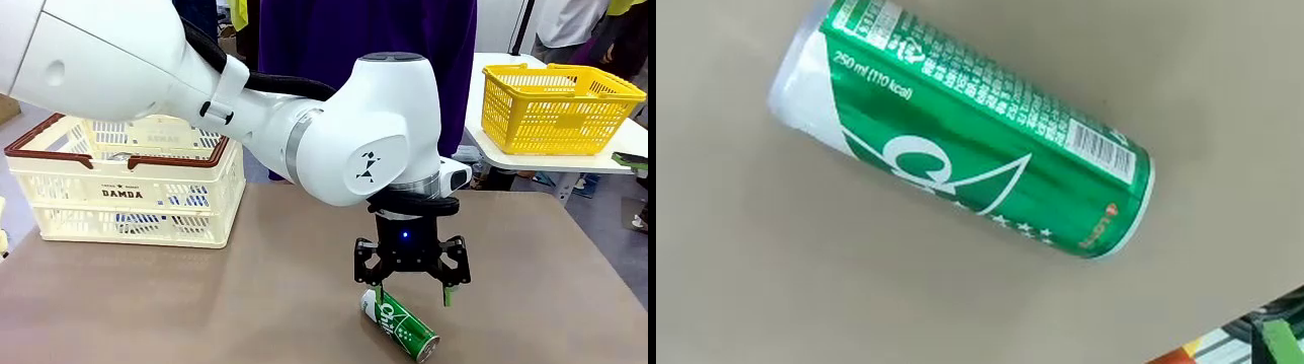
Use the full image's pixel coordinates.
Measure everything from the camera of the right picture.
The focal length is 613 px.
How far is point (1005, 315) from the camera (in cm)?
26.8
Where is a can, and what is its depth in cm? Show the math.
Position in the image: (963, 144)
Endpoints: (794, 40), (1142, 213)
Size in the image = √((1142 − 794)² + (213 − 40)²) = 389 px
True size ≈ 12.5 cm
Distance from the camera = focal length × true size ÷ size in the image = 613 × 12.5 ÷ 389 = 19.7 cm
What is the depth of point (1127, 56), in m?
0.244
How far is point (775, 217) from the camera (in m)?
0.218
